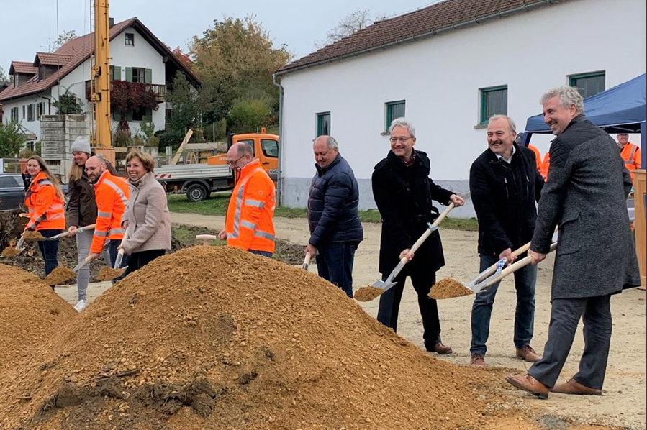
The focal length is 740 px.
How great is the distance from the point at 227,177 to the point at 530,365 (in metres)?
23.4

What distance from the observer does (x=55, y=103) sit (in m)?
48.0

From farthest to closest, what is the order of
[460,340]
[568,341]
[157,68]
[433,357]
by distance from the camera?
[157,68] > [460,340] > [433,357] > [568,341]

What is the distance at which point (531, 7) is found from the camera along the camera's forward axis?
53.8 feet

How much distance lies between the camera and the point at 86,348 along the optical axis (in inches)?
172

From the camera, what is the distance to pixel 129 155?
22.9ft

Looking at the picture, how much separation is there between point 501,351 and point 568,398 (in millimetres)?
1468

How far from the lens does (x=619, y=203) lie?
4.63 meters

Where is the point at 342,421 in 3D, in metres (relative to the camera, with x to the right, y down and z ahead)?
(0.11, 1.12, 3.98)

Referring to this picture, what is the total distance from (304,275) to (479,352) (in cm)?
159

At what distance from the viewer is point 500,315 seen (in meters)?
7.82

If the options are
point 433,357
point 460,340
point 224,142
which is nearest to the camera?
point 433,357

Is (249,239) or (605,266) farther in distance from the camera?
(249,239)

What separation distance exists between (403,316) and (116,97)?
43.9m

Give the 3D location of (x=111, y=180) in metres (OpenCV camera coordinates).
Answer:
(-2.26, -0.37, 7.83)

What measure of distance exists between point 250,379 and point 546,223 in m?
2.15

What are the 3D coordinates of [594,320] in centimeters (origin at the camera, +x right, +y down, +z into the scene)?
(177, 69, 481)

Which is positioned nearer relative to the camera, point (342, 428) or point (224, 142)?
point (342, 428)

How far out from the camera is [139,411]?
385cm

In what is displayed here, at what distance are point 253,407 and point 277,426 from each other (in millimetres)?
162

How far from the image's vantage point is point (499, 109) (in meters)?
17.8

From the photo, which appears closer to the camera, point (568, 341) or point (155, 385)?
point (155, 385)

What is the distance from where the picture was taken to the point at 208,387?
3.89 meters
